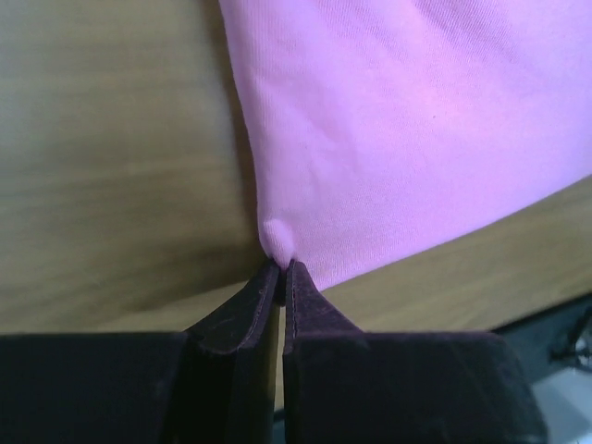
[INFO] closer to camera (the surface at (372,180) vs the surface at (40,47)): surface at (40,47)
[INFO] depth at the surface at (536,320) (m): 0.300
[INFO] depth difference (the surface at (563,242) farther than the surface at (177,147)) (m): 0.140
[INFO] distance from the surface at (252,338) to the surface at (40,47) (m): 0.083
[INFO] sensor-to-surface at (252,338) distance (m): 0.072
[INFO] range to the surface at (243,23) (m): 0.097
